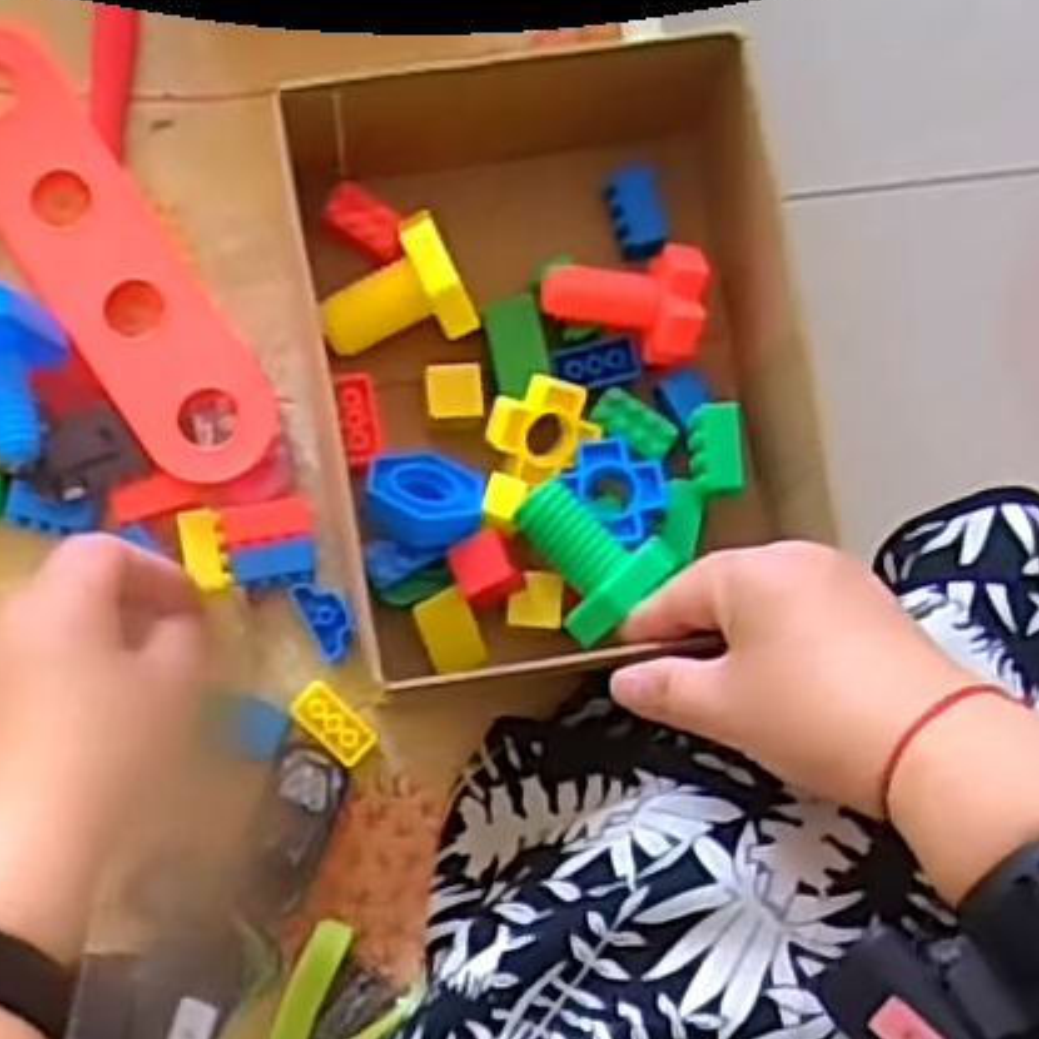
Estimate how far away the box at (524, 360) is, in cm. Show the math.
Opposite edges: (511, 58), (602, 665)
Physical size ≈ 22.5 cm
Apparent size = √((602 - 511)² + (665 - 58)²) = 614 px
Focal length ≈ 1390 px
Distance = focal length · physical size / apparent size = 1390 · 22.5 / 614 = 50.9 cm
